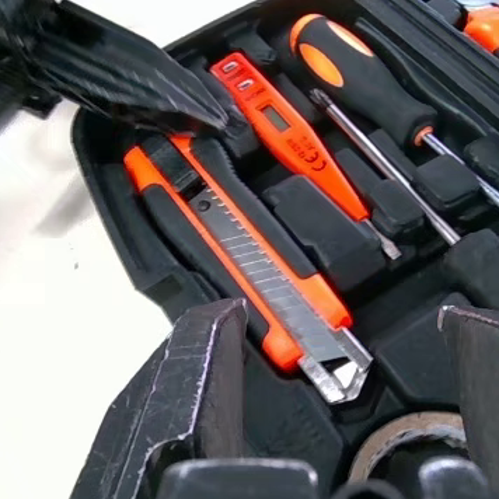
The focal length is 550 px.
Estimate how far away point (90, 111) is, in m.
0.216
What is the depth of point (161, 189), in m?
0.209
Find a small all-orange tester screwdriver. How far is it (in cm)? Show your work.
Position in the image: (283, 131)
Opposite edges: (294, 172), (324, 145)
Apparent size = √((324 − 294)² + (172 − 145)²) = 40 px
Physical size ≈ 1.6 cm
Distance = focal length × physical size / apparent size = 550 × 1.6 / 40 = 22.0 cm
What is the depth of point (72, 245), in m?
0.231
